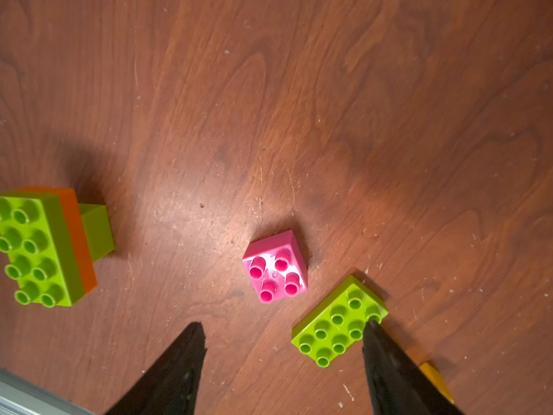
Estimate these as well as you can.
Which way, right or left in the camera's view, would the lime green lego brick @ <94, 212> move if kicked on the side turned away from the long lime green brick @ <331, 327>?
right
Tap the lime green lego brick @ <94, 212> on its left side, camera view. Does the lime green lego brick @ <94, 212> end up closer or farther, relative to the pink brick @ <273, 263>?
closer
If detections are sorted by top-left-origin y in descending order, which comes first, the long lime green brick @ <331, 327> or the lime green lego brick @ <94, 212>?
the long lime green brick
